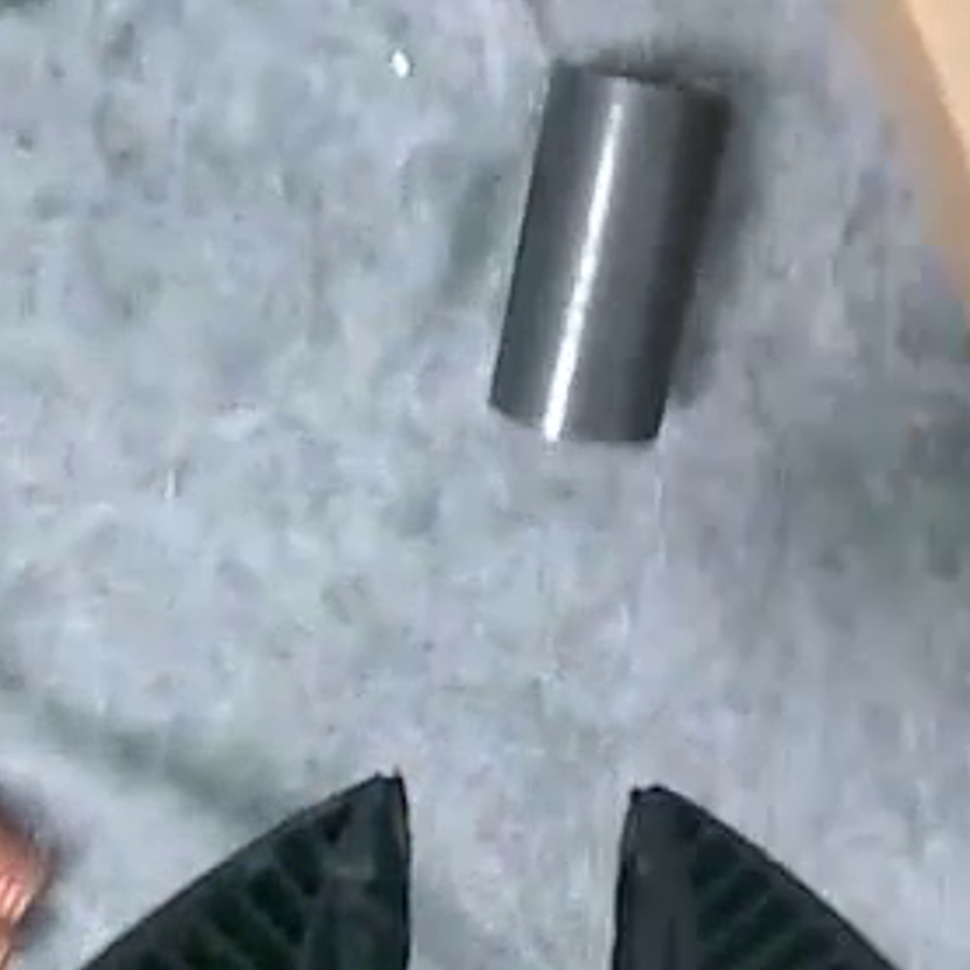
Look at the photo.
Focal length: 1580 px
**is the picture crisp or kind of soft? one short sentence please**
it's fairly soft and a bit blurry, with little fine detail.

**Longest side of the item at pixel (607, 253) — how long?**
From one end to the other, the item at pixel (607, 253) is roughly 3.6 cm.

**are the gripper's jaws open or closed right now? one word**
open

**Can the hand, opened 3.2 cm, get around the item at pixel (607, 253)?**
Yep.

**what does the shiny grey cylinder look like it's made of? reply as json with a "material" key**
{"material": "metal"}

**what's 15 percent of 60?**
it's 9

**Let me know the depth of the item at pixel (607, 253).**
In this image, the depth of the item at pixel (607, 253) is roughly 15.4 cm.

